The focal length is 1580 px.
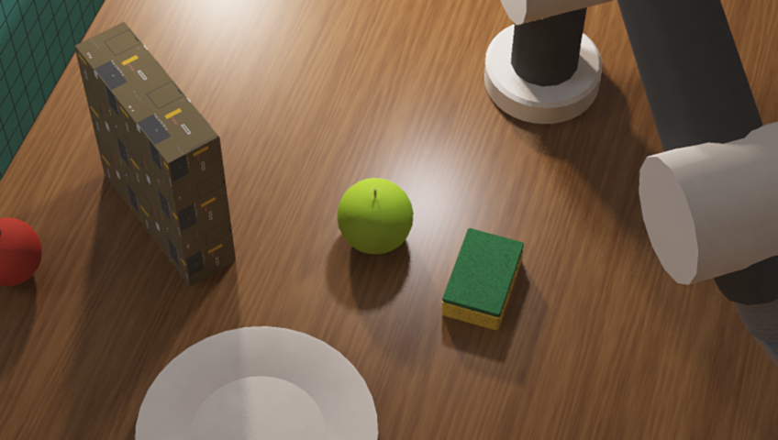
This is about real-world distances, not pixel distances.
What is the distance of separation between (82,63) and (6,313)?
0.866 ft

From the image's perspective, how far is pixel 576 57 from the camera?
1687 mm

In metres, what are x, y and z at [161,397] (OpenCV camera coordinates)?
(-0.215, 0.168, 1.501)

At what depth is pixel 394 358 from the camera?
1543 mm

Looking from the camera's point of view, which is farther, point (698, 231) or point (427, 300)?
point (427, 300)

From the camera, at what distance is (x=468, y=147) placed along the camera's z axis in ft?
5.559

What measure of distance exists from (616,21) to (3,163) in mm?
920

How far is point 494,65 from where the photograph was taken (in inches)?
67.51

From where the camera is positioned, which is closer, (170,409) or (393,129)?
(170,409)

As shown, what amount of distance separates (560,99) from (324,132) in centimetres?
25.5

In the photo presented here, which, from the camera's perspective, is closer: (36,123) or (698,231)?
(698,231)

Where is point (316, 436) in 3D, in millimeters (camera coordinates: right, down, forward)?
(-68, 204, 1489)

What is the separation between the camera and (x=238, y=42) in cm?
177.8

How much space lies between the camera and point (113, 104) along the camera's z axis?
58.53 inches

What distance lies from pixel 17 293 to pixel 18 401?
123 millimetres

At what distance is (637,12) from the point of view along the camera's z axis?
3.921 ft

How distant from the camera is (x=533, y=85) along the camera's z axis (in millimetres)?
1699
